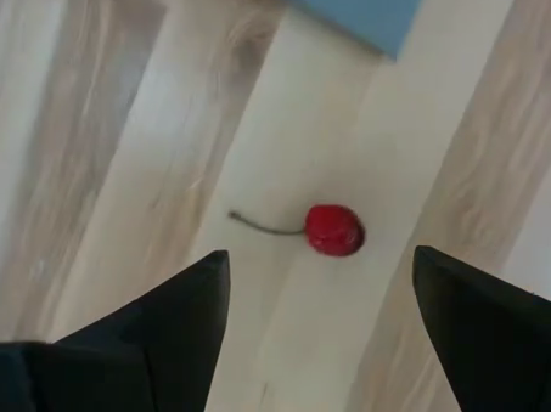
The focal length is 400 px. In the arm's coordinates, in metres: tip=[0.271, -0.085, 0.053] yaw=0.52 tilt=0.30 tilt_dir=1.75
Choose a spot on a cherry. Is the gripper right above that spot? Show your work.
Cherry: pixel (333, 229)
Where the gripper would land: (292, 232)
Offset right in the picture ≈ 0.015 m
Offset up in the picture ≈ 0.003 m
Picture right, in the arm's axes = (cos(yaw), sin(yaw)) = (cos(0.52), sin(0.52)) = (0.868, 0.497)
Picture up, in the arm's axes = (-sin(yaw), cos(yaw)) = (-0.497, 0.868)
Move = offset right × picture right + offset up × picture up = 0.015 × (0.868, 0.497) + 0.003 × (-0.497, 0.868) = (0.012, 0.010) m
New position = tip + move = (0.271, -0.085) + (0.012, 0.010) = (0.283, -0.075) m
Length of the move = √(0.012² + 0.010²) = 0.016 m
Lined up (within 0.02 m)? 0.016 < 0.02, so yes
